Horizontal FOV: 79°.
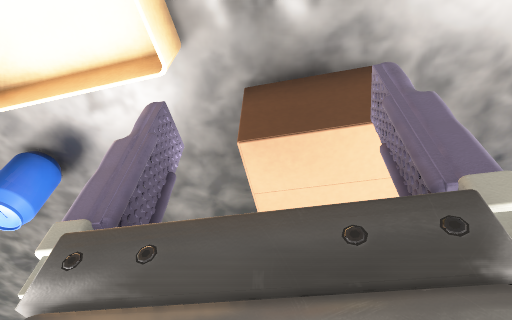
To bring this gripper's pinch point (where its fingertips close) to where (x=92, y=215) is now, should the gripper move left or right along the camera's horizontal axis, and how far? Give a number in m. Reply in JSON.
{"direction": "left", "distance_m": 0.056}

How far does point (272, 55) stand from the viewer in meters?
0.314

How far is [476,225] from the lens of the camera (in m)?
0.057

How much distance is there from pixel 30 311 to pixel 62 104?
0.357 m

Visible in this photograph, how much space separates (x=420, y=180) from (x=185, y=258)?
0.073 m

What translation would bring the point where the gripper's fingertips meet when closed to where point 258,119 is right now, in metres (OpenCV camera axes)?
(-0.004, -0.012, 0.130)

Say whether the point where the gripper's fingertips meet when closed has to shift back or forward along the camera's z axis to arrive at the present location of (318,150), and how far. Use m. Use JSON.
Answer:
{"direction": "forward", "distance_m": 0.109}

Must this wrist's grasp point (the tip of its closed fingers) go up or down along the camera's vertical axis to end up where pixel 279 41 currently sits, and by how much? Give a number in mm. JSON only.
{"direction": "up", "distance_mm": 91}

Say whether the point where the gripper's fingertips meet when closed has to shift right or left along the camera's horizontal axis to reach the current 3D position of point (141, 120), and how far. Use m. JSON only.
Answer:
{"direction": "left", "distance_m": 0.056}

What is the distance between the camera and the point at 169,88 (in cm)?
34.1

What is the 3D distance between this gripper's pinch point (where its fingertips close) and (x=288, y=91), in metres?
0.166

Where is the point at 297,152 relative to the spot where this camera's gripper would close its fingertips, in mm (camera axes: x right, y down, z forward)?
(29, 18, 111)

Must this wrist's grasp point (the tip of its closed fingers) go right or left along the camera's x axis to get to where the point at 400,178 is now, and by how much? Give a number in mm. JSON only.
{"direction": "right", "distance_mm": 46}

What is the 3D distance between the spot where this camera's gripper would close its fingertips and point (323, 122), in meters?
0.117

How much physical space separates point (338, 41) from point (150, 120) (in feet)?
0.755

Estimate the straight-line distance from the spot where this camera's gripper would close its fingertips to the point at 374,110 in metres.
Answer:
0.048

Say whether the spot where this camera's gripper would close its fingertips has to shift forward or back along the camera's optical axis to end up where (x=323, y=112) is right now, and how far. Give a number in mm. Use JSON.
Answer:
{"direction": "forward", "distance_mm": 117}

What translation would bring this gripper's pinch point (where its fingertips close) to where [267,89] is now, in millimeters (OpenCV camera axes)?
(6, -48, 171)

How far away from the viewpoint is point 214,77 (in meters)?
0.331

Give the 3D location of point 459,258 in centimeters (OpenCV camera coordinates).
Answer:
(3.4, 1.7, 5.3)
